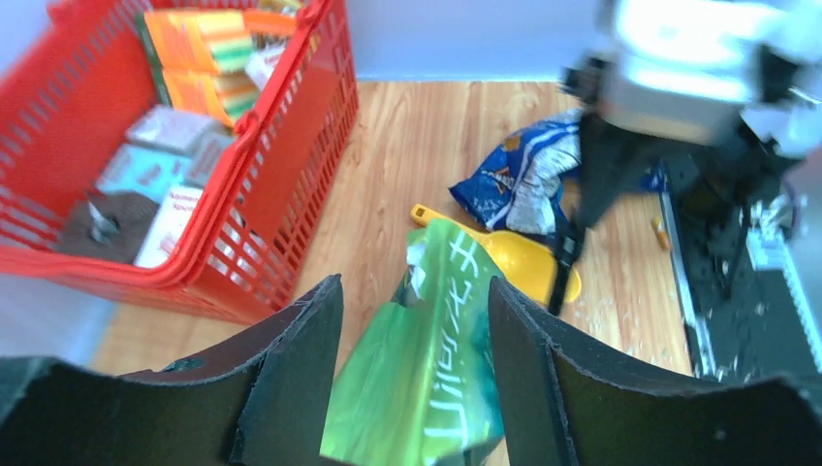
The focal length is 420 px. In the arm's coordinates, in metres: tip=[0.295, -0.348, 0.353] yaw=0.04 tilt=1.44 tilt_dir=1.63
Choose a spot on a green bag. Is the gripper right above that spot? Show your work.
Green bag: pixel (426, 379)
Going straight down, the gripper lands at: (453, 391)
Gap right in the image ~ -0.016 m
Gap up in the image ~ 0.003 m
Image right, in the arm's axes = (cos(yaw), sin(yaw)) = (cos(0.04), sin(0.04)) = (0.999, 0.040)
Image up, in the arm's axes = (-sin(yaw), cos(yaw)) = (-0.040, 0.999)
Move = gap right * image right + gap up * image up = -0.016 * (0.999, 0.040) + 0.003 * (-0.040, 0.999) = (-0.016, 0.002) m
New position = tip + move = (0.295, -0.348) + (-0.016, 0.002) = (0.279, -0.346) m
Length of the move = sqrt((-0.016)**2 + 0.002**2) = 0.016 m
Lined up (within 0.02 m)? 0.016 < 0.02, so yes
